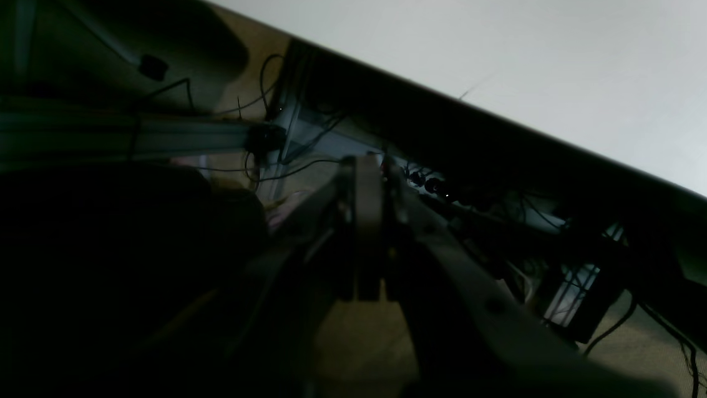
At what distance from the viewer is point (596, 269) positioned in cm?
77.6

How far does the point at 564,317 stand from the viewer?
81.6cm

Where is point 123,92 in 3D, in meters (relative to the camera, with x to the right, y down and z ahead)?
(-0.725, -0.337, 1.084)

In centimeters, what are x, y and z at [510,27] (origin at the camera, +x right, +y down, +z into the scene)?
(6.7, -7.3, 14.1)

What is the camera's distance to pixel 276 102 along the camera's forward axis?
94.1 centimetres

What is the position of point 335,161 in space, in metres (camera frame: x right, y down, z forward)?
(-0.048, -0.101, 0.919)

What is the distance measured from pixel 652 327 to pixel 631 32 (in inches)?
39.46

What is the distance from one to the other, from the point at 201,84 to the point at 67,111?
0.692 m

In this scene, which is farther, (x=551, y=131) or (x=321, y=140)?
(x=321, y=140)

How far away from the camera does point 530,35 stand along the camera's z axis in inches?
5.47

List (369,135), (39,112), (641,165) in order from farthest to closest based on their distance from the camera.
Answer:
(369,135), (39,112), (641,165)

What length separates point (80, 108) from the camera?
15.55 inches

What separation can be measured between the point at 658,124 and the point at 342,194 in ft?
0.438

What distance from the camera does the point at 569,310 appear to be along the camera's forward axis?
810 millimetres

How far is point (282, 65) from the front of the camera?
0.922 m

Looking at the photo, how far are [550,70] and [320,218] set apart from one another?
0.120 meters

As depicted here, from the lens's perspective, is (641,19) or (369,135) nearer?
(641,19)

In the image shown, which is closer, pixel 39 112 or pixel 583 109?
pixel 583 109

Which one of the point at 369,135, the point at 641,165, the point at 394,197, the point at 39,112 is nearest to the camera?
the point at 394,197

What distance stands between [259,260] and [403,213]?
0.038m

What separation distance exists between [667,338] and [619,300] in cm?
16.9

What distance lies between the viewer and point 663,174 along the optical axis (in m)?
0.134

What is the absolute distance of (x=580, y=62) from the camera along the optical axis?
0.136 metres
